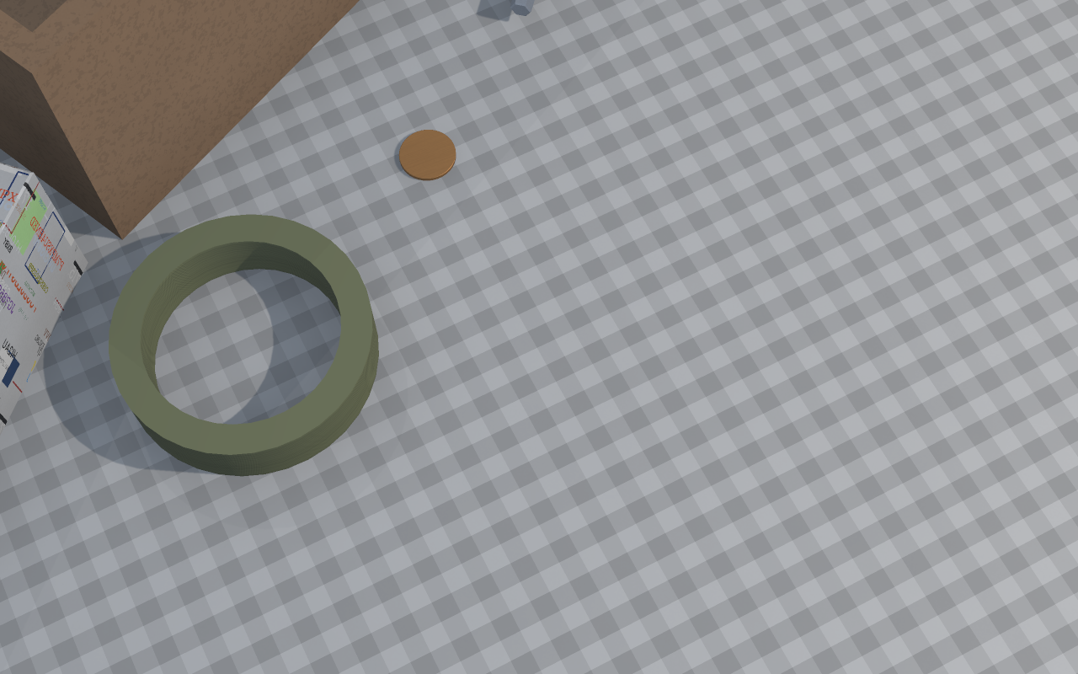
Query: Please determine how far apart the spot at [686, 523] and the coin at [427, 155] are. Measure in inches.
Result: 7.4
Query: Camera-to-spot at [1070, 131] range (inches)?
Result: 25.5
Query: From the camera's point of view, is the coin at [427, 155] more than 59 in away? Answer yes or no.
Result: no
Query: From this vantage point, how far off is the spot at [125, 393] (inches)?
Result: 22.7
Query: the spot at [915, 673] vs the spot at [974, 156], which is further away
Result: spot at [974, 156]
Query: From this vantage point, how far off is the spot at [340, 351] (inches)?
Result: 22.9
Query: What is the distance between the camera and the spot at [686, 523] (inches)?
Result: 22.8
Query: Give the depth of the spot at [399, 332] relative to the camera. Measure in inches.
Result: 24.1
